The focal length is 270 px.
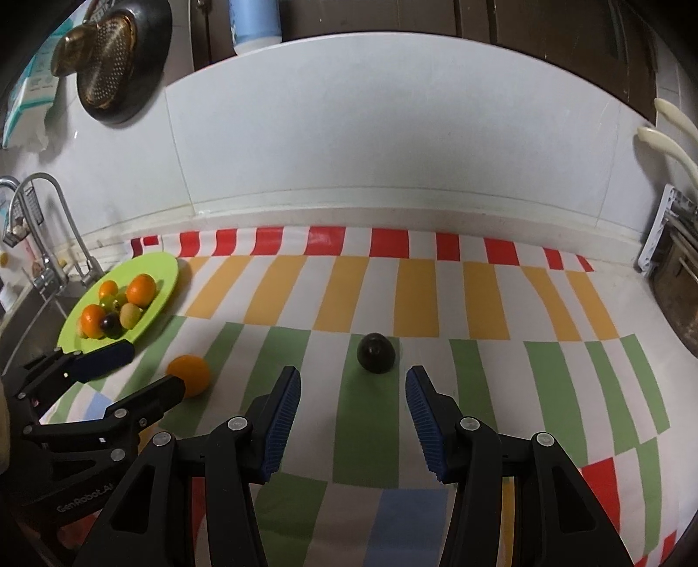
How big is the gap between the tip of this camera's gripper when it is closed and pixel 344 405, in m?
0.050

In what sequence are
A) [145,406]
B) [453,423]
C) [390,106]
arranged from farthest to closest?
[390,106], [145,406], [453,423]

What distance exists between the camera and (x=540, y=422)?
0.455 ft

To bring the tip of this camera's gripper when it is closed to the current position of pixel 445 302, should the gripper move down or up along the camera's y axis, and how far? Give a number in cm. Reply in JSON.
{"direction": "up", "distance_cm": 3.4}

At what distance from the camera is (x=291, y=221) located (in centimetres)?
31.3

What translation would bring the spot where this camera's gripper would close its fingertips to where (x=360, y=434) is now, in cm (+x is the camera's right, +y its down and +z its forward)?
(0.3, 4.6, 2.2)

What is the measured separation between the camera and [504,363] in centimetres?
17.9

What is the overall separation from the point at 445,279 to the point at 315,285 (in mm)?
127

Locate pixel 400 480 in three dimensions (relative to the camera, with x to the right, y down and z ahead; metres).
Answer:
(0.027, 0.103, 0.127)

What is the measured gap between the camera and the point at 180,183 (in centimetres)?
29.8

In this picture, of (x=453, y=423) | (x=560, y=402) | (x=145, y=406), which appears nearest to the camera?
(x=453, y=423)

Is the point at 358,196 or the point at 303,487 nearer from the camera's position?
the point at 303,487

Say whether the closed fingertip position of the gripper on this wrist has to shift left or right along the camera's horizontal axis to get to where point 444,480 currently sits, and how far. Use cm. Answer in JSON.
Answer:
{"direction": "right", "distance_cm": 2.6}

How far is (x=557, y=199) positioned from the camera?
0.254m

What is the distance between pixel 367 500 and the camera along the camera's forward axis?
119 mm

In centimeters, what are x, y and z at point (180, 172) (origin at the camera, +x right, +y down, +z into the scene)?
(-24.0, -17.7, 28.6)

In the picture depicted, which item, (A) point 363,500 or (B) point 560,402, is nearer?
(A) point 363,500

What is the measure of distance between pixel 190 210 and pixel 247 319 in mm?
228

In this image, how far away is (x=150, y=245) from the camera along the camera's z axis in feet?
1.132

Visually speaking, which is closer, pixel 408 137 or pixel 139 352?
pixel 139 352

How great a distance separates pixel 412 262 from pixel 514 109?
0.706 ft

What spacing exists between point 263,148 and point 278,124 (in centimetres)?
3.5

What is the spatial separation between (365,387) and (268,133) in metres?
0.280

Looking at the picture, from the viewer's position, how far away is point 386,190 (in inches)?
11.40

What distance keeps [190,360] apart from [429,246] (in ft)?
0.848

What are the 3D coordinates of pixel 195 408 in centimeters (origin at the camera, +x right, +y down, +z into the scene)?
(-11.7, 8.0, 16.3)

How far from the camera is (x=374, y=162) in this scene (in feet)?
0.882
